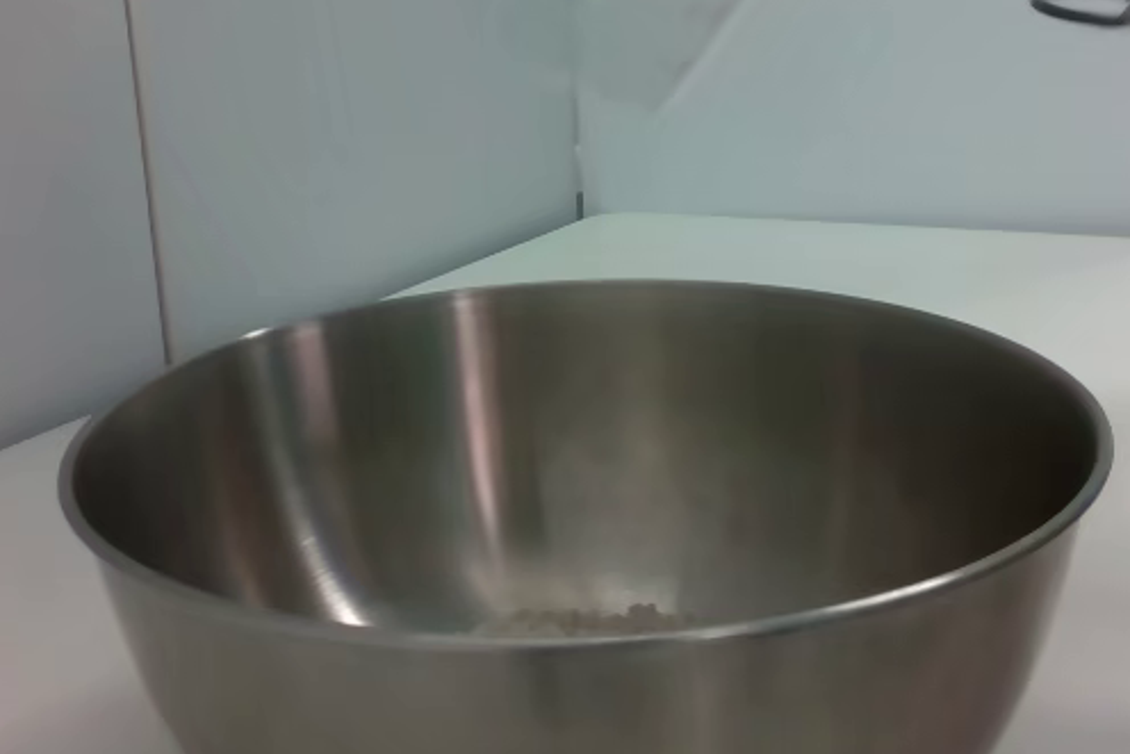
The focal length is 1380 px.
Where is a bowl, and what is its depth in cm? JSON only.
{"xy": [593, 543], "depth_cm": 40.1}
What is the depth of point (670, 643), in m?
0.208
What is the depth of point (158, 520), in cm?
32.5
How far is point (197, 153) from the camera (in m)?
0.685
